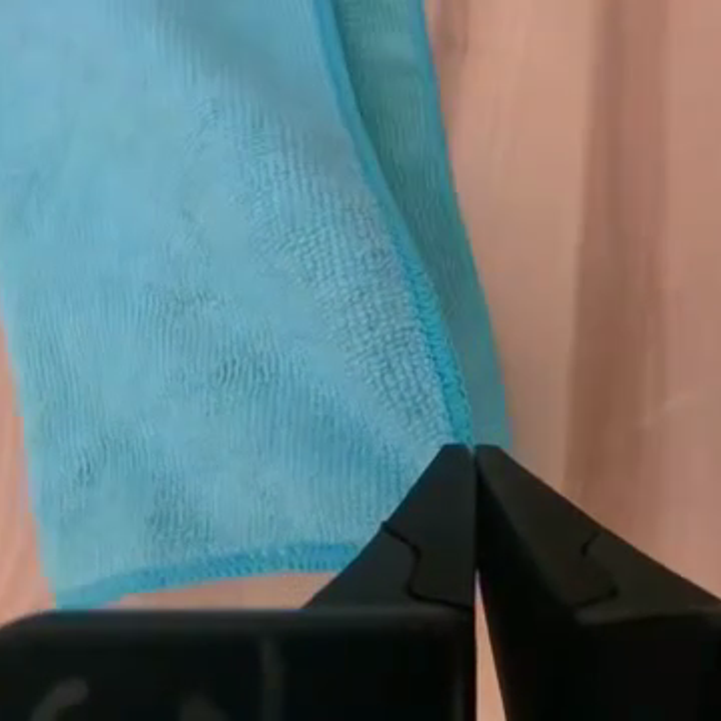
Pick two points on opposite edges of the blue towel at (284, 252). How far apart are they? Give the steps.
Physical span ≈ 14.7 cm
Edge pixels: (0, 312), (459, 216)
Apparent span = √((459 − 0)² + (312 − 216)²) = 469 px
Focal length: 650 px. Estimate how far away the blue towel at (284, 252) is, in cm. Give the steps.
Distance = focal length × physical span / apparent span = 650 × 14.7 / 469 = 20.4 cm
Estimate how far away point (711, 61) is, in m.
0.185
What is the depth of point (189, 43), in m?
0.192
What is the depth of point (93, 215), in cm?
19.9
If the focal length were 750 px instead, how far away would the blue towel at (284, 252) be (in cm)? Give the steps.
Distance = focal length × physical span / apparent span = 750 × 14.7 / 469 = 23.5 cm
